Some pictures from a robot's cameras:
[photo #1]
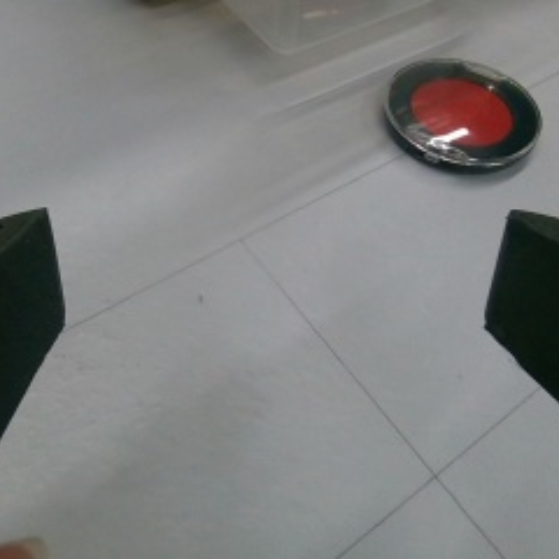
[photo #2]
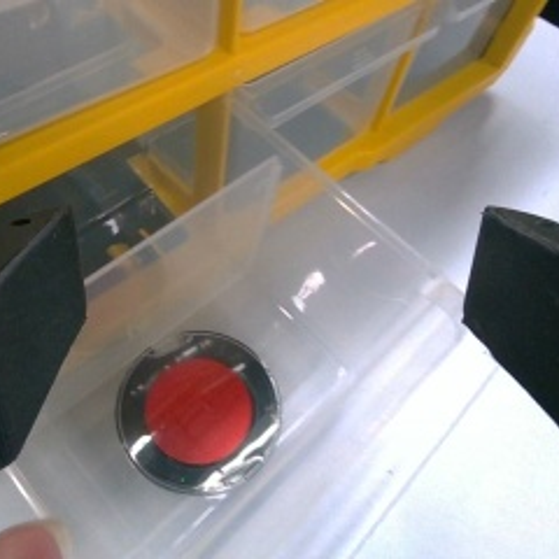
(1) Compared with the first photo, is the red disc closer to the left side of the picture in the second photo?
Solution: yes
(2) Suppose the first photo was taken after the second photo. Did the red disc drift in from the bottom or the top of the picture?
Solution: the bottom
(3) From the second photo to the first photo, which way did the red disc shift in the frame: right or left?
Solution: right
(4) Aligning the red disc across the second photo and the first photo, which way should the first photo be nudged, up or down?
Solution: down
